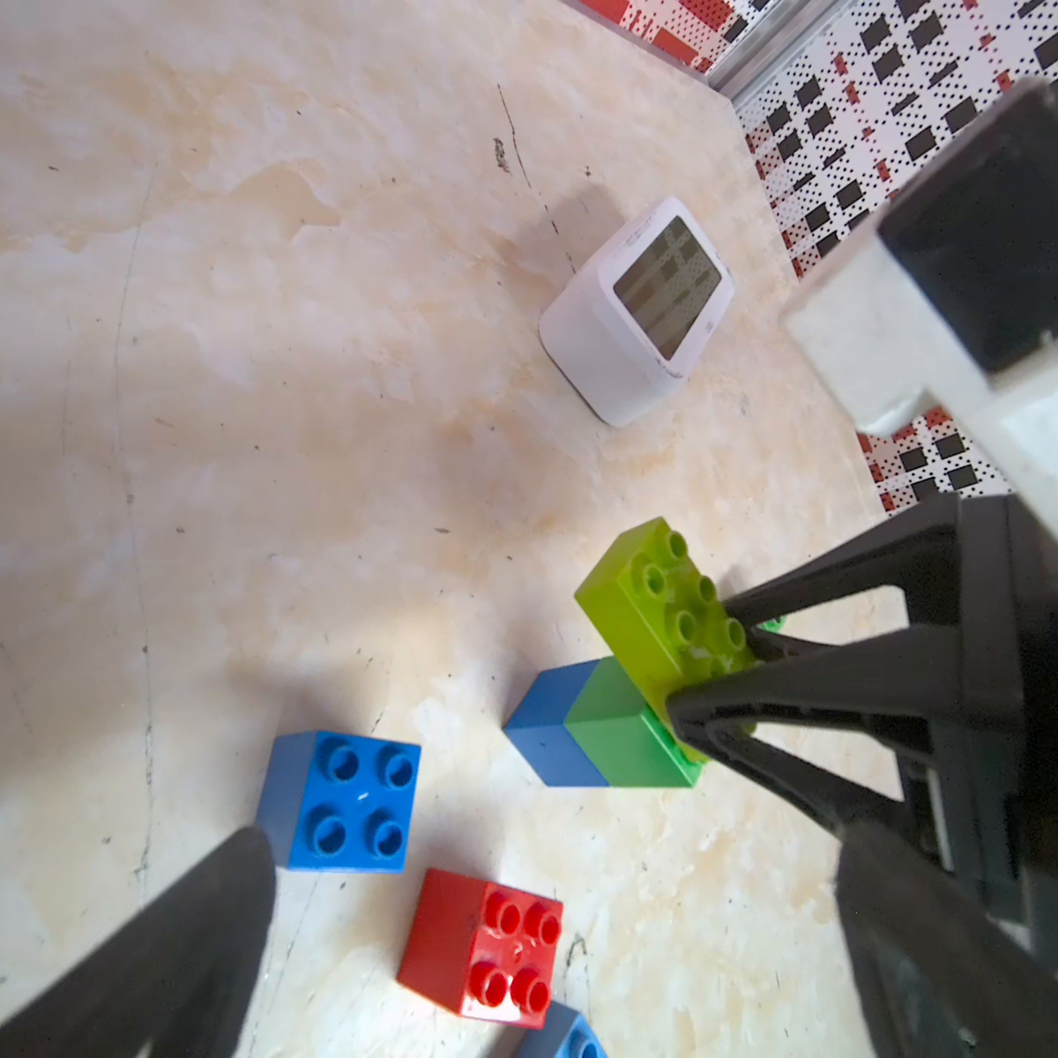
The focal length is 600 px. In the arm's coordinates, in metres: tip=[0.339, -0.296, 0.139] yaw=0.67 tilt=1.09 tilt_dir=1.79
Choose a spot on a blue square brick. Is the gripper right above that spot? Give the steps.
Blue square brick: pixel (340, 800)
Where the gripper would land: (344, 849)
Offset right in the image ≈ -0.001 m
Offset up in the image ≈ 0.011 m
Image right, in the arm's axes = (cos(yaw), sin(yaw)) = (cos(0.67), sin(0.67)) = (0.784, 0.621)
Image up, in the arm's axes = (-sin(yaw), cos(yaw)) = (-0.621, 0.784)
Move = offset right · image right + offset up · image up = -0.001 · (0.784, 0.621) + 0.011 · (-0.621, 0.784) = (-0.008, 0.008) m
Target = tip + move = (0.339, -0.296) + (-0.008, 0.008) = (0.331, -0.288) m
Distance to move = √((-0.008)² + 0.008²) = 0.011 m
Lined up (within 0.02 m)? 0.011 < 0.02, so yes
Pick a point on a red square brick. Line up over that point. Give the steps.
Red square brick: pixel (481, 945)
Where the gripper would land: (344, 849)
Offset right in the image ≈ 0.048 m
Offset up in the image ≈ -0.024 m
Image right, in the arm's axes = (cos(yaw), sin(yaw)) = (cos(0.67), sin(0.67)) = (0.784, 0.621)
Image up, in the arm's axes = (-sin(yaw), cos(yaw)) = (-0.621, 0.784)
Move = offset right · image right + offset up · image up = 0.048 · (0.784, 0.621) + (-0.024) · (-0.621, 0.784) = (0.053, 0.011) m
Target = tip + move = (0.339, -0.296) + (0.053, 0.011) = (0.392, -0.285) m
Distance to move = √(0.053² + 0.011²) = 0.054 m
Lined up before the move (within 0.02 m)? 0.054 ≥ 0.02, so no
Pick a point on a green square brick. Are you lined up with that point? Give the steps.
Green square brick: pixel (622, 742)
Where the gripper would land: (344, 849)
Offset right in the image ≈ 0.081 m
Offset up in the image ≈ 0.029 m
Image right, in the arm's axes = (cos(yaw), sin(yaw)) = (cos(0.67), sin(0.67)) = (0.784, 0.621)
Image up, in the arm's axes = (-sin(yaw), cos(yaw)) = (-0.621, 0.784)
Move = offset right · image right + offset up · image up = 0.081 · (0.784, 0.621) + 0.029 · (-0.621, 0.784) = (0.045, 0.073) m
Target = tip + move = (0.339, -0.296) + (0.045, 0.073) = (0.384, -0.223) m
Distance to move = √(0.045² + 0.073²) = 0.086 m
Lined up (within 0.02 m)? 0.086 ≥ 0.02, so no
